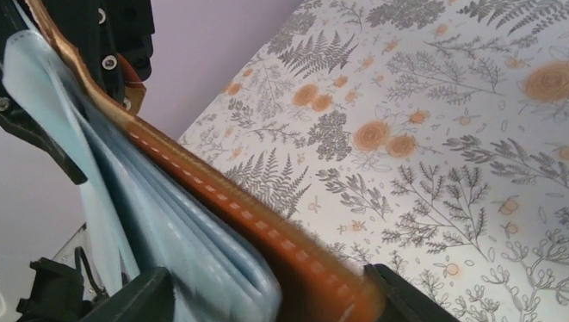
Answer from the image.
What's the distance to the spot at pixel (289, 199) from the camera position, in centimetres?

About 44.3 centimetres.

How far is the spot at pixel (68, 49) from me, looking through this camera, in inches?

About 3.6 inches.

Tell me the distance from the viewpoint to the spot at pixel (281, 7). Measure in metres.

About 0.718 metres.

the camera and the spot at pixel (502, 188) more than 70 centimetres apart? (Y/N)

N.

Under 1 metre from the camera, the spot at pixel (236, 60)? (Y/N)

Y.

